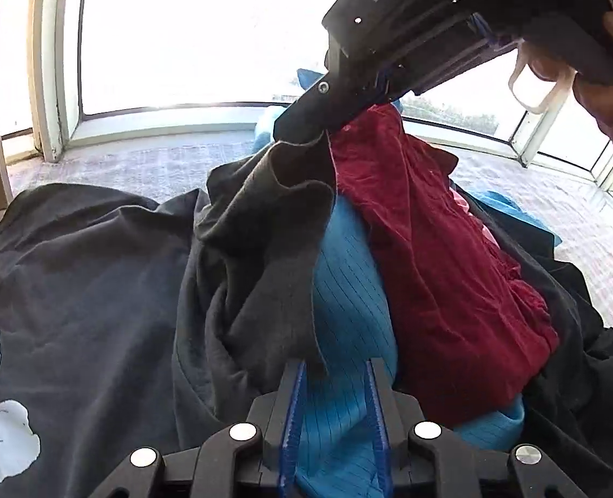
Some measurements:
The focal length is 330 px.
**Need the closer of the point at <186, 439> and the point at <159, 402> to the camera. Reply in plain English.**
I'd say the point at <186, 439>.

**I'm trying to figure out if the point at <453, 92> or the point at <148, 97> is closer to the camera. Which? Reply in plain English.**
The point at <148, 97> is nearer the lens.

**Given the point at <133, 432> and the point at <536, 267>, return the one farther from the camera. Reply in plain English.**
The point at <536, 267> is more distant.

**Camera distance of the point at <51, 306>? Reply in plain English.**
Looks like 18.0 cm.

